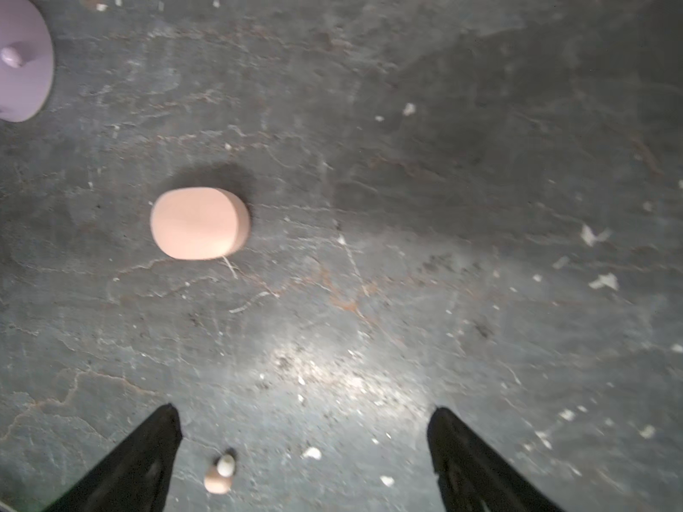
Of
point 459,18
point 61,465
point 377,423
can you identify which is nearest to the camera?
point 459,18

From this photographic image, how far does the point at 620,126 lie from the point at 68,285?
368 millimetres

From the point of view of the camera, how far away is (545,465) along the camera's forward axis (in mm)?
185

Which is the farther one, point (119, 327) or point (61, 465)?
point (61, 465)

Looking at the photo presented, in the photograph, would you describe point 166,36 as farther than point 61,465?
No

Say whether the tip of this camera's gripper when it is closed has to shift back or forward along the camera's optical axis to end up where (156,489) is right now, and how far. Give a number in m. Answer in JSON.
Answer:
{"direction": "back", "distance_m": 0.020}

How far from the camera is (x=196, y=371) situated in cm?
20.3

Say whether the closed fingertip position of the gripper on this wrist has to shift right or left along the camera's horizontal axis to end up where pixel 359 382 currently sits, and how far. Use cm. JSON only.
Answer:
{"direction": "right", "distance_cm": 2.4}

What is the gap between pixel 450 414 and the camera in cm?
9.1

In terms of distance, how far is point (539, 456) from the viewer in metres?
0.185

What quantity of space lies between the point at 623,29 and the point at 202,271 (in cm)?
25.7

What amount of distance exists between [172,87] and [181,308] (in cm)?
14.3

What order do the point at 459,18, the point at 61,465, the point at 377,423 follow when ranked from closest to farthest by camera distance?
the point at 459,18 → the point at 377,423 → the point at 61,465

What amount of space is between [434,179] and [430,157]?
1.2 centimetres

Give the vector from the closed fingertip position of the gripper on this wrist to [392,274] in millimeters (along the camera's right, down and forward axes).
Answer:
(43, -40, 86)

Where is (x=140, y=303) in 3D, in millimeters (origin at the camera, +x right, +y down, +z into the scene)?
(-154, 34, 201)

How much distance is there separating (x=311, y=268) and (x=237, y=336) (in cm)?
7.2

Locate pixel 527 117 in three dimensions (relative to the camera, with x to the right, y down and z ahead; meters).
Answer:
(0.094, -0.067, 0.162)

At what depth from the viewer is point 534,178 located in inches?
6.52

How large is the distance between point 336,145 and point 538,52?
0.107m

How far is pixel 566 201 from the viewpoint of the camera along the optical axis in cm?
16.6

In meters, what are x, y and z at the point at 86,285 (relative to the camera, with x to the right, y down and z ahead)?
(-0.204, 0.022, 0.205)

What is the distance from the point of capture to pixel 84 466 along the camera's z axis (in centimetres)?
22.9

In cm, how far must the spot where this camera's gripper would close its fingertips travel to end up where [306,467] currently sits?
14.3

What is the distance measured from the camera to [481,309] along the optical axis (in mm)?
177

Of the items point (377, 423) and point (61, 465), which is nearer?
point (377, 423)

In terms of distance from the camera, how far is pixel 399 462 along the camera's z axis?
0.195 meters
